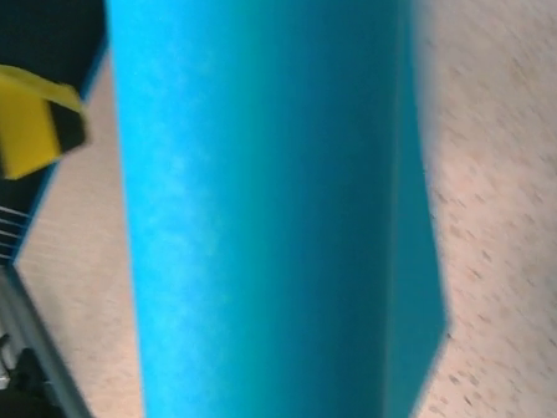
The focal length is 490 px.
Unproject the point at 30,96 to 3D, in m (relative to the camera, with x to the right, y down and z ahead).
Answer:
(-0.118, -0.053, 0.230)

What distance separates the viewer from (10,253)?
2.452 feet

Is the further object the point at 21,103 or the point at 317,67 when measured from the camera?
the point at 21,103

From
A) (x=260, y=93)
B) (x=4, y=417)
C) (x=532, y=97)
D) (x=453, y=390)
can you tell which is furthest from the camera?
(x=4, y=417)

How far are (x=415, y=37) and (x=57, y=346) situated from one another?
1.587 feet

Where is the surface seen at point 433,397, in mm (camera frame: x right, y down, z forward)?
(80, 97, 246)

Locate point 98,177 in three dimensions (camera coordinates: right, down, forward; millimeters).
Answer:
(-219, -38, 590)

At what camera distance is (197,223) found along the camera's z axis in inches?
1.65

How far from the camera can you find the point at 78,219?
59.5 centimetres

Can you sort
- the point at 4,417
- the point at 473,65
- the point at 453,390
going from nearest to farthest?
the point at 453,390
the point at 473,65
the point at 4,417

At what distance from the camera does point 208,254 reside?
0.138 ft

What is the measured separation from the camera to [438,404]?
244mm

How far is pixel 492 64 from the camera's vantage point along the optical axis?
28.6 cm

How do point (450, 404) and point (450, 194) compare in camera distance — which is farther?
point (450, 194)

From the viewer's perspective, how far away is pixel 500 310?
9.43 inches

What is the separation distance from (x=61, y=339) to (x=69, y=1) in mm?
471

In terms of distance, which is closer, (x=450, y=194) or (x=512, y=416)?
(x=512, y=416)

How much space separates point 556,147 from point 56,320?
0.531 m

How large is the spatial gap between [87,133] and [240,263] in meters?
0.216

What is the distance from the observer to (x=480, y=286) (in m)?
0.249

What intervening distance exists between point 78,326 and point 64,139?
1.128ft

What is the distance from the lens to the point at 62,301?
56.1cm

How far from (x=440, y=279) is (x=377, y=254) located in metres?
0.236
